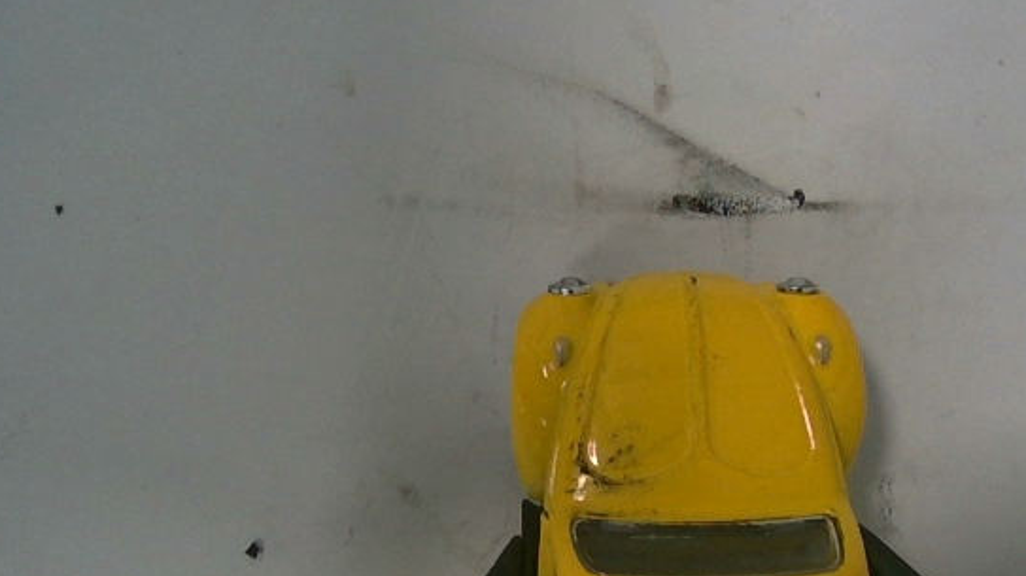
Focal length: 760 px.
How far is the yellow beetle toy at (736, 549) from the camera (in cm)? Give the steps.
Actual size ≈ 3.6 cm
Endpoints: (540, 556), (863, 545)
Apparent size = √((863 − 540)² + (556 − 545)²) = 323 px
Distance from the camera = focal length × actual size ÷ apparent size = 760 × 3.6 ÷ 323 = 8.5 cm
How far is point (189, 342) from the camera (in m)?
0.12
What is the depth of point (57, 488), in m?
0.11
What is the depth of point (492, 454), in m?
0.11
